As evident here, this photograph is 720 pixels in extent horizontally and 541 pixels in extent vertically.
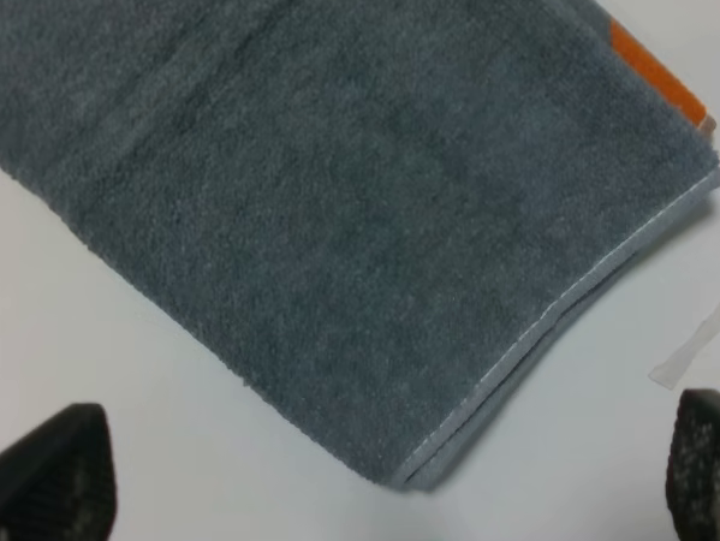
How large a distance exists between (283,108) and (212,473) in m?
0.139

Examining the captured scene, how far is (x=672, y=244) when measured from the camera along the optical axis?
27.0 cm

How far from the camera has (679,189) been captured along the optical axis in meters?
0.249

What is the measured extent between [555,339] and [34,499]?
21.8 cm

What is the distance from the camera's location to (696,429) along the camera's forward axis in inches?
4.21

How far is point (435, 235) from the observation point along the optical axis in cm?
26.2

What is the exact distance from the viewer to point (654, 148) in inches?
9.80

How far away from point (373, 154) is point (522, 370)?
0.097 meters

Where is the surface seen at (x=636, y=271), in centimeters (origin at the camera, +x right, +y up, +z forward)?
(10.2, 0.0, 27.1)

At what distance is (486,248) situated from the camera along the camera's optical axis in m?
0.262

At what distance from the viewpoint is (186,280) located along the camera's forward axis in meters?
0.263

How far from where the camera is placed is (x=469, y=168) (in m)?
0.258

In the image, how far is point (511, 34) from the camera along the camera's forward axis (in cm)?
25.2

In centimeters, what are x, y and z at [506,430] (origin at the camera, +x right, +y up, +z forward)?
(5.6, -6.1, 27.9)

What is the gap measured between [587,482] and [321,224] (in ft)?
0.463

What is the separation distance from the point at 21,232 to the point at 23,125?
0.040 metres

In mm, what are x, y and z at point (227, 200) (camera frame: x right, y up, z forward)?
(-47, 25, 260)

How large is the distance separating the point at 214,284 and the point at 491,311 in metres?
0.100
